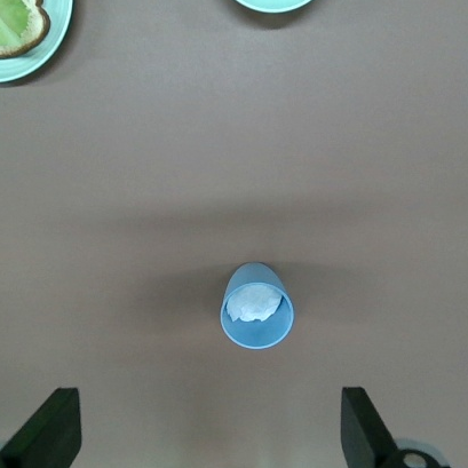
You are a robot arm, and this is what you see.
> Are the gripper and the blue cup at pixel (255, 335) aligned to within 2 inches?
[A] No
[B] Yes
A
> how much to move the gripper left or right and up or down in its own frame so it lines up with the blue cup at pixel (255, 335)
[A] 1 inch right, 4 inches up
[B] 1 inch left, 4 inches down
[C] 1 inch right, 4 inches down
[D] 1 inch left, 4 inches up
C
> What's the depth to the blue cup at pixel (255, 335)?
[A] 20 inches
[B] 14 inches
A
